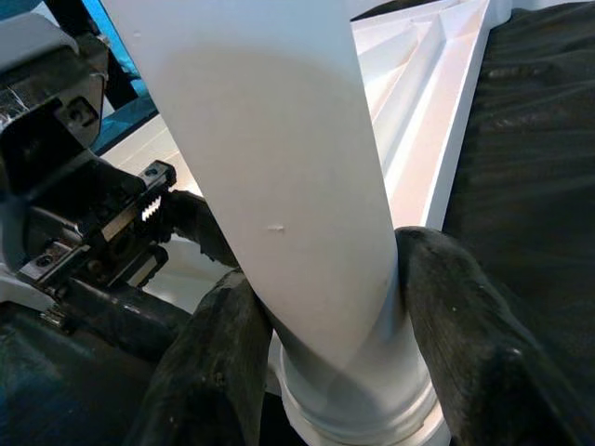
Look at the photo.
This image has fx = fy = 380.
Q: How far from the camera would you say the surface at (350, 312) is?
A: ~78 millimetres.
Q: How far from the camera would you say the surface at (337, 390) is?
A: ~88 millimetres.
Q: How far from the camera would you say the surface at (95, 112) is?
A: ~128 millimetres.
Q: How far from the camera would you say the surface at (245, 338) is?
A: ~69 millimetres.
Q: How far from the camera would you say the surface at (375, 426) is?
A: ~89 millimetres.
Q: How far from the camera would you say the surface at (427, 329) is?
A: ~71 millimetres.
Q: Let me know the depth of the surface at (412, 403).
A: ~90 millimetres.
